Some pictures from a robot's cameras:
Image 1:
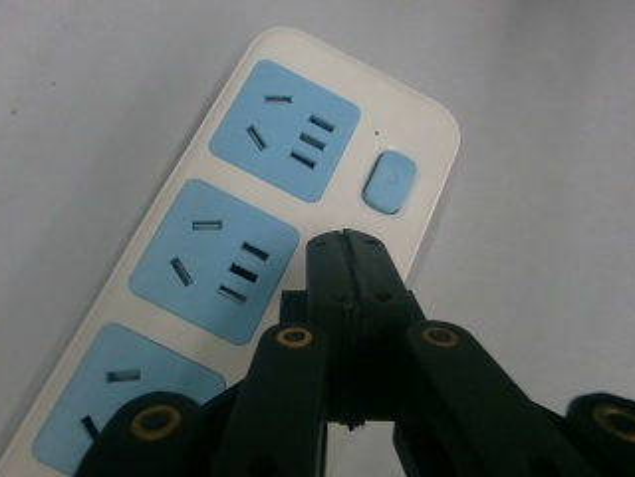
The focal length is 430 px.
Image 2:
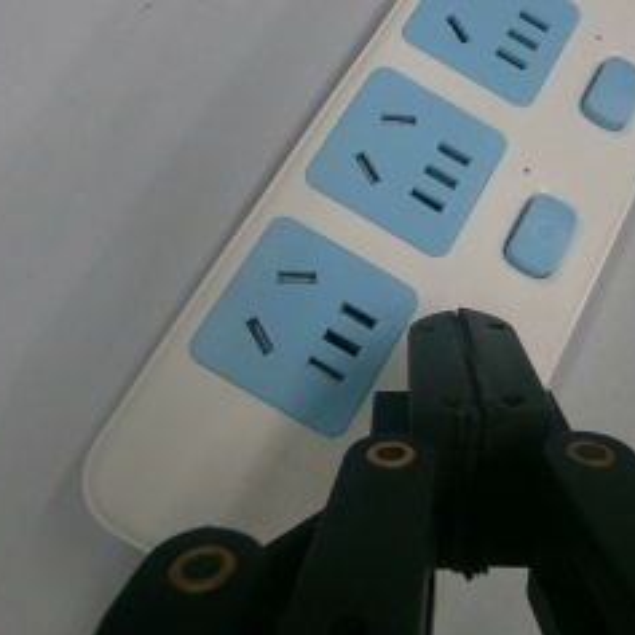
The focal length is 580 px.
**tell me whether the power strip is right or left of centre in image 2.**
right

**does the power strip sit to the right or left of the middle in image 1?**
left

